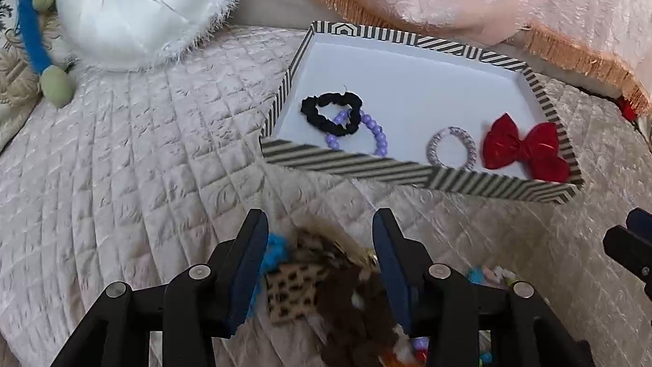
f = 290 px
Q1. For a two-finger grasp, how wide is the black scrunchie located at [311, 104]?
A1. 0.055 m.

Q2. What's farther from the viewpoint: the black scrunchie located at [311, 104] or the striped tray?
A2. The black scrunchie.

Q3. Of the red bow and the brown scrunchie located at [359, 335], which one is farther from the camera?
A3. The red bow.

